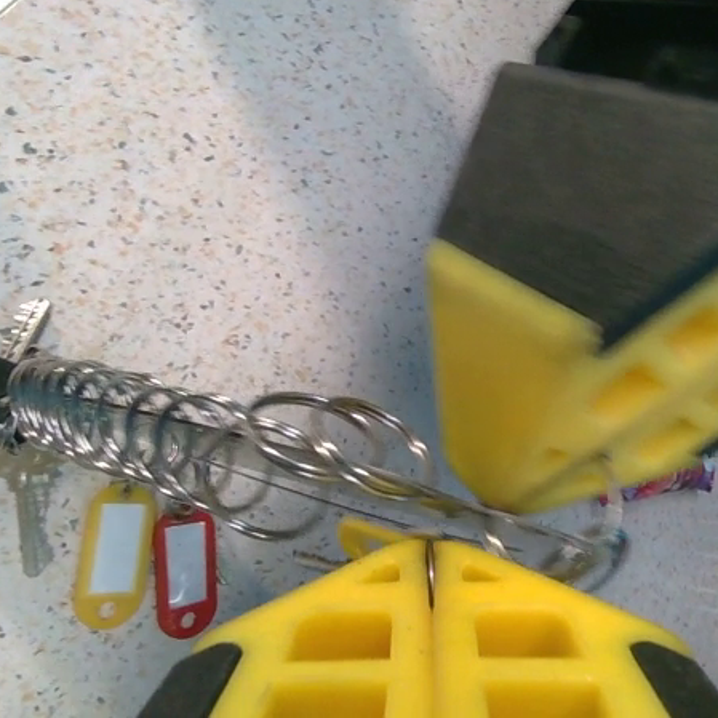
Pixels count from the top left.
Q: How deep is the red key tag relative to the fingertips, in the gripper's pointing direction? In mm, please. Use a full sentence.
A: The forward offset of the red key tag from the gripper's fingertips along the gripper's pointing direction is 106 mm.
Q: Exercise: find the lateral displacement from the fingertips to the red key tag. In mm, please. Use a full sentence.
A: The lateral offset of the red key tag from the gripper fingertips is 90 mm to the left.
